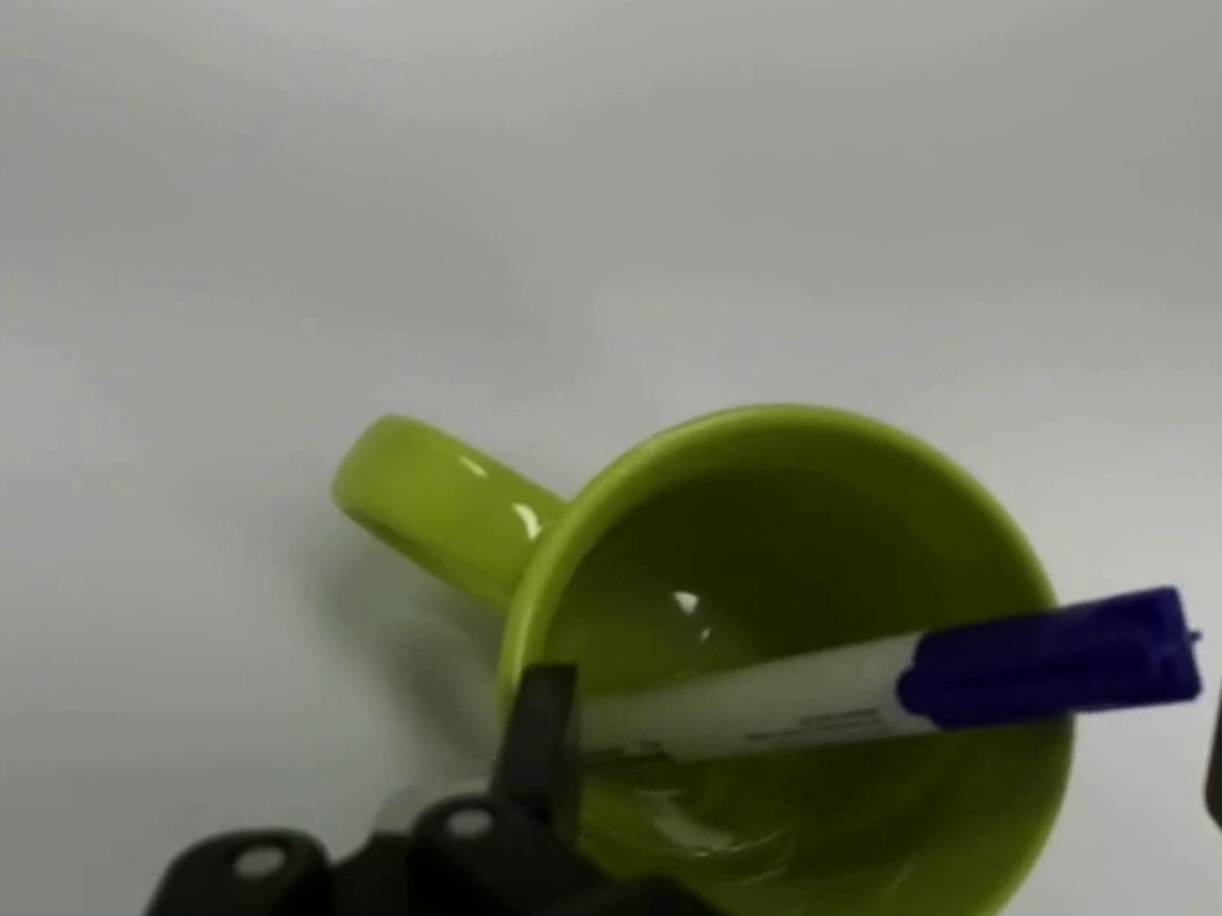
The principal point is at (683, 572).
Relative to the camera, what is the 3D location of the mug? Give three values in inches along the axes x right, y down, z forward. (0.7, -0.3, 8.8)
